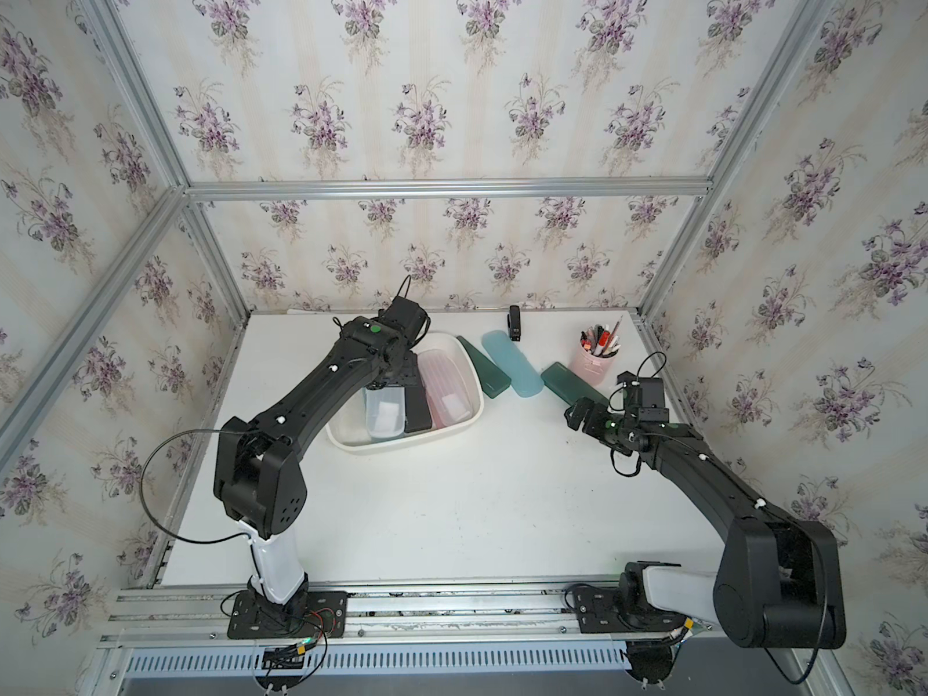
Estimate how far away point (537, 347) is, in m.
1.17
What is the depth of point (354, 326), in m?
0.62
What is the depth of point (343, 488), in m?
1.11
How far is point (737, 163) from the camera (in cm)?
91.3
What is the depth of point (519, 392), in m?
1.05
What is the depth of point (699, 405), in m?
1.06
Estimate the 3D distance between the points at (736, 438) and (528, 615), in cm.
60.0
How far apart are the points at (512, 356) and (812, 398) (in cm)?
60.0
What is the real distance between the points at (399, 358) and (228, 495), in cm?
28.5
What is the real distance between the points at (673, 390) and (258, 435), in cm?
104.1
